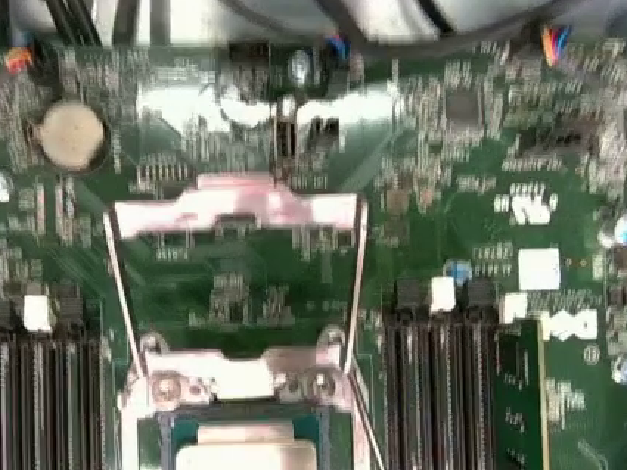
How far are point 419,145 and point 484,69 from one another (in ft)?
0.108

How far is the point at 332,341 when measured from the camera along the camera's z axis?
17.7 cm

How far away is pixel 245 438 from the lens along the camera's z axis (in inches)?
6.63

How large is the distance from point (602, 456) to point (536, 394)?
53 mm

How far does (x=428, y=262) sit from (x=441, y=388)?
39 millimetres

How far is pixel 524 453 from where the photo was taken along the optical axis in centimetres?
16.0

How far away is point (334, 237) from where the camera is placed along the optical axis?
0.605ft

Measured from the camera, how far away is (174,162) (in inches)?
7.17

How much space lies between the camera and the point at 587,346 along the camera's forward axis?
0.189m

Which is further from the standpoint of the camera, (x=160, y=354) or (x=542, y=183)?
(x=542, y=183)

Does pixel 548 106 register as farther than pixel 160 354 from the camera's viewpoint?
Yes

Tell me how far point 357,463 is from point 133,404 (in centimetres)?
7.1

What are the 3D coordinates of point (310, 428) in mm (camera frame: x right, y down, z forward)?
(-1, 58, 172)

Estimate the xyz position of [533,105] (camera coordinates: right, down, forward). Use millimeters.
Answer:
(70, -41, 197)

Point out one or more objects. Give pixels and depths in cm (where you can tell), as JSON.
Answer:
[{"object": "cpu cover", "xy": [239, 209]}, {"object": "green motherboard", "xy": [461, 181], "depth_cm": 19.1}]

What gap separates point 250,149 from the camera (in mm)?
185

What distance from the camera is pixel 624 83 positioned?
0.659 ft
